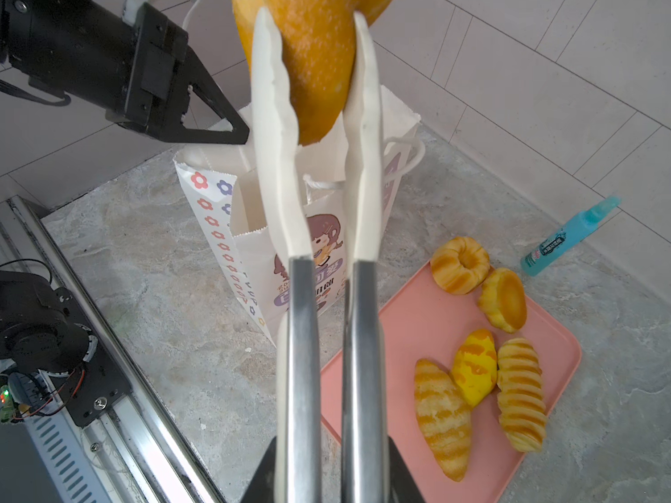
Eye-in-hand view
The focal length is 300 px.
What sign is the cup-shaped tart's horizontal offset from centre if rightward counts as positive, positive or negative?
Positive

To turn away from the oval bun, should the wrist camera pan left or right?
Left

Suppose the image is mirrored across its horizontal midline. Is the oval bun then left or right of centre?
Right

